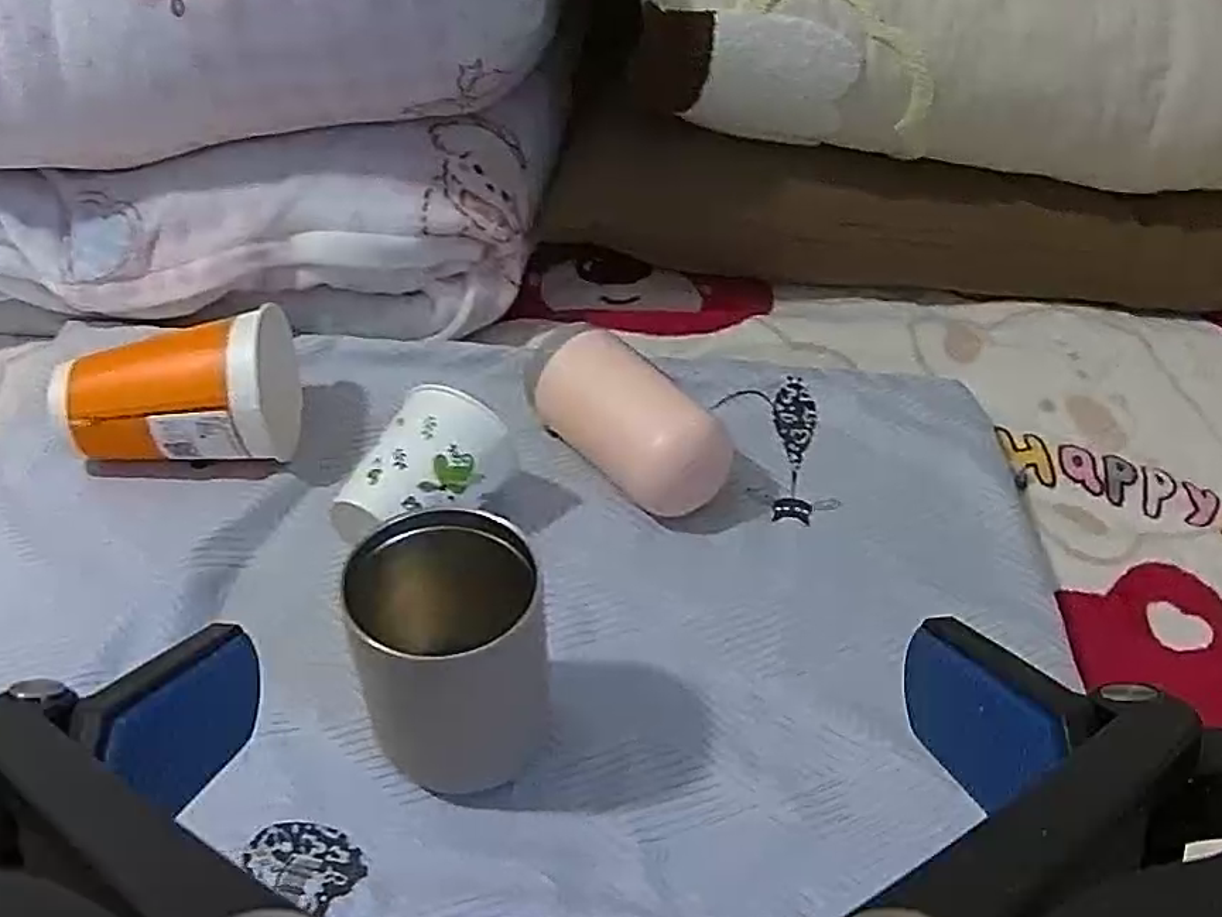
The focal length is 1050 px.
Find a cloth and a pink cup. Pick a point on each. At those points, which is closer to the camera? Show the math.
Cloth: at (726, 763), depth ≈ 42.7 cm
Pink cup: at (601, 393), depth ≈ 53.5 cm
Comparison: 42.7 < 53.5
Closer to the camera: cloth
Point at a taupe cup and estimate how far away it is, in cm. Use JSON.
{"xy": [444, 591], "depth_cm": 39.4}
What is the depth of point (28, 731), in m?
0.08
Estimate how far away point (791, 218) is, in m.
0.69
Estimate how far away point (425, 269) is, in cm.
62.7
